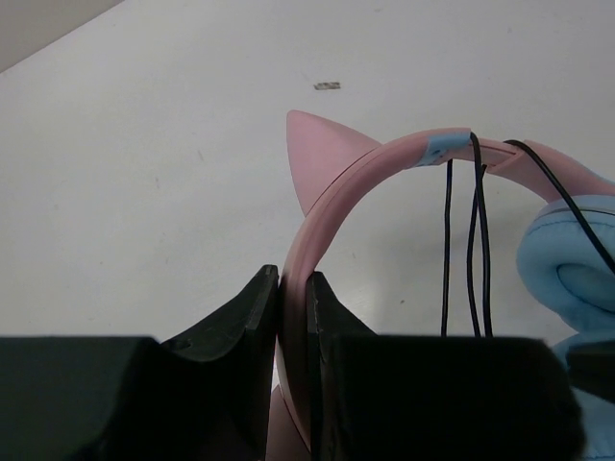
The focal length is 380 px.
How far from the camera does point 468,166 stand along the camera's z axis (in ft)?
1.242

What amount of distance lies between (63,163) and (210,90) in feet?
0.754

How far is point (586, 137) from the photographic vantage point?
1.172 feet

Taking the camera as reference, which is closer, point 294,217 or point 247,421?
point 247,421

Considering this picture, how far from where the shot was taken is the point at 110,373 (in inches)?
1.29

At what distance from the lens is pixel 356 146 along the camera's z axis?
0.163 meters

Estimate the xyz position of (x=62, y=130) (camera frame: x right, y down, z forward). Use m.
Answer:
(-0.347, -0.147, 0.529)

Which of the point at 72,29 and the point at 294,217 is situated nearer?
the point at 294,217

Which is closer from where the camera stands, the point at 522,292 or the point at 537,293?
the point at 537,293

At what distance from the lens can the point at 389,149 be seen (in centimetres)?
15.7

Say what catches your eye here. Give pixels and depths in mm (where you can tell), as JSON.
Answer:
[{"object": "ear cup", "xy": [567, 260], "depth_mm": 182}, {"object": "pink headband", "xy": [384, 158], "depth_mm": 155}, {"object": "thin black cord", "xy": [486, 250]}, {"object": "cat ear", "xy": [322, 144], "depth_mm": 167}]

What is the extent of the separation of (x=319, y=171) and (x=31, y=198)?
0.520 m

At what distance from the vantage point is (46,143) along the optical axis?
1.740ft

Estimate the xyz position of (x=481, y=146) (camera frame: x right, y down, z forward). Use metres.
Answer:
(0.085, -0.043, 0.183)

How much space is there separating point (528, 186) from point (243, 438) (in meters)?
0.189

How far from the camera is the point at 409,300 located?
0.360 metres

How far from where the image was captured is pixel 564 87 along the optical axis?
0.374 meters

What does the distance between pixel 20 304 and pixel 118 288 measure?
0.473ft
